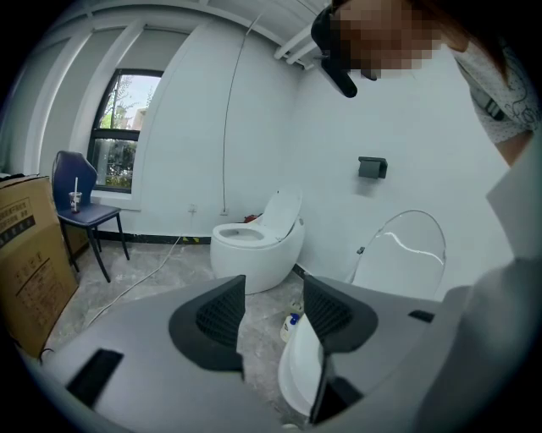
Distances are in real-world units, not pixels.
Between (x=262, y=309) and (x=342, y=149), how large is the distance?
1.33m

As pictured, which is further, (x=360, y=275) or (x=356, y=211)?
(x=356, y=211)

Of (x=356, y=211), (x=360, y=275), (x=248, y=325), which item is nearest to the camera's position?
(x=360, y=275)

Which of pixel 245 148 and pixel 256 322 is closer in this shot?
pixel 256 322

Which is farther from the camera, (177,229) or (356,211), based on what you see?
(177,229)

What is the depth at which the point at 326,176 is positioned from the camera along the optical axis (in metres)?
1.03

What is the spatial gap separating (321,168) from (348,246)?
70.0 centimetres

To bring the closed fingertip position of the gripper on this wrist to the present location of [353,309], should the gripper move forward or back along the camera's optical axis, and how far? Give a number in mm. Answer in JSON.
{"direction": "back", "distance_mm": 61}

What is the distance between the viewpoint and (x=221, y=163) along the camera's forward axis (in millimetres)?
1199

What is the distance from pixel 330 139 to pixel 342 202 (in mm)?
595

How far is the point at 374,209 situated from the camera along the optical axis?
70.6 cm

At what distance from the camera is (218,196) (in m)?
1.28

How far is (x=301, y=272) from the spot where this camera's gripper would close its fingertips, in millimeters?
1188

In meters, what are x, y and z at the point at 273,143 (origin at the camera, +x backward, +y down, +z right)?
(-1.423, -0.862, 0.015)

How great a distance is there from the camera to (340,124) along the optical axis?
91.2 cm

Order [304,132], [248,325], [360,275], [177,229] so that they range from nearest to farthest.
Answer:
[360,275] → [248,325] → [177,229] → [304,132]

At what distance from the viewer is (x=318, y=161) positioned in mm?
1109

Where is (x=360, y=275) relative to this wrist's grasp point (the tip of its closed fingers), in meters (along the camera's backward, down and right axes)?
(-0.368, 0.221, 0.386)

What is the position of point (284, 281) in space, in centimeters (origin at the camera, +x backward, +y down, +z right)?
(-105.6, 59.3, 10.9)

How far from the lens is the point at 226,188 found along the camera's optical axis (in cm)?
130.1

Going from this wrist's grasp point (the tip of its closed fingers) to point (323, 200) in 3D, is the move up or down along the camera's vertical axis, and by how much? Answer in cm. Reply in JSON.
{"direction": "up", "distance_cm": 17.8}

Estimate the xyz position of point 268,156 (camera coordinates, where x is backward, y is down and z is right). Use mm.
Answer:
(-1432, -695, -55)

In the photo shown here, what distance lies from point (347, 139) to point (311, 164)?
0.40m

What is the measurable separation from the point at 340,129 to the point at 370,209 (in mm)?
732

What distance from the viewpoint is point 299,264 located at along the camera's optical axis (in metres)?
1.20

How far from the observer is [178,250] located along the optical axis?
1047mm

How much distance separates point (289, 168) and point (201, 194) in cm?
99.7
